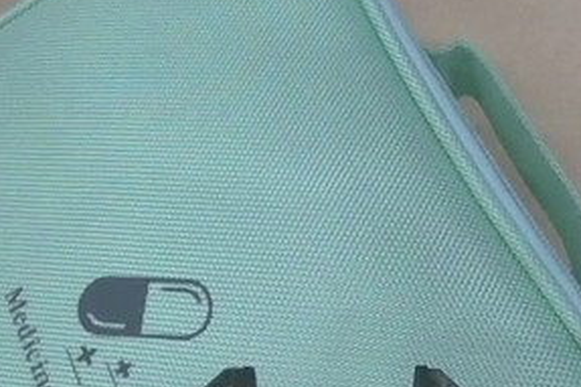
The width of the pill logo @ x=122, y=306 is 0.016 m.
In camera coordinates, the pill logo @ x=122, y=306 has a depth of 0.219 m.
